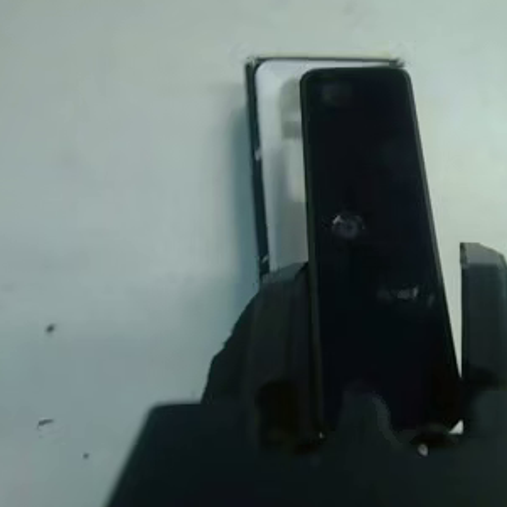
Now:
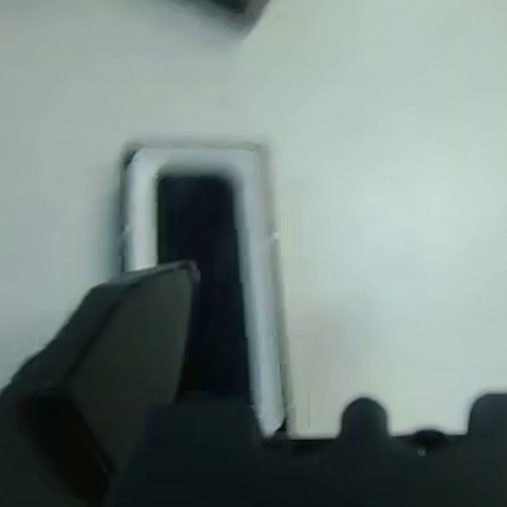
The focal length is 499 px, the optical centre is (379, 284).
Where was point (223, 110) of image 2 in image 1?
[346, 20]
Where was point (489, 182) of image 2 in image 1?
out of view
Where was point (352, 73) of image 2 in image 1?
out of view
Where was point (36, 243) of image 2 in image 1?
[159, 170]
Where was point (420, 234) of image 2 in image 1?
out of view
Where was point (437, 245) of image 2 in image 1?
out of view
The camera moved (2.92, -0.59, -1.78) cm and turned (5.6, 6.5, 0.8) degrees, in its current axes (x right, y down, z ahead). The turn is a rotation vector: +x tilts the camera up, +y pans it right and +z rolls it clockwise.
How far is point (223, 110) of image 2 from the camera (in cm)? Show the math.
In image 1: (346, 20)
Lens distortion: small
Corrected for the turn = (346, 20) rotated by (-5.6, -6.5, -0.8) degrees = (288, 77)
Disparity in x = 288 - 223 = 65 px
Pixels from centre = 288 - 379 = -91 px
Depth = (focal length × move right - pixels from centre × move ahead) / disparity = (499 × 2.92 - (-91) × (-1.78)) / 65 = (1457.08 - 161.98) / 65 = 1295.1 / 65 = 19.9 cm
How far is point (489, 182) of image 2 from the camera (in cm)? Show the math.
In image 1: out of view, so can't triangulate
Estimated depth ≈ 22.4 cm
